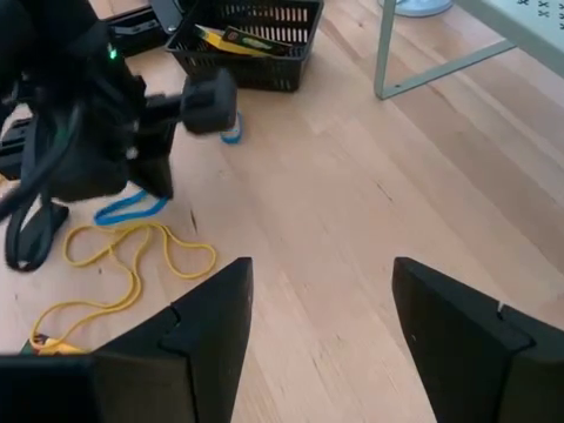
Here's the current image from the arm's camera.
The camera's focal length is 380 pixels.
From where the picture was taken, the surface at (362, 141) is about 14.9 inches away.
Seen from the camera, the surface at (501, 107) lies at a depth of 15.1 inches.
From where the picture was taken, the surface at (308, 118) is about 15.9 inches away.
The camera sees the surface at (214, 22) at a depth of 19.5 inches.
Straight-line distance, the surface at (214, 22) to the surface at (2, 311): 15.7 inches.
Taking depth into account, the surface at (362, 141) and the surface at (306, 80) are 4.5 inches apart.
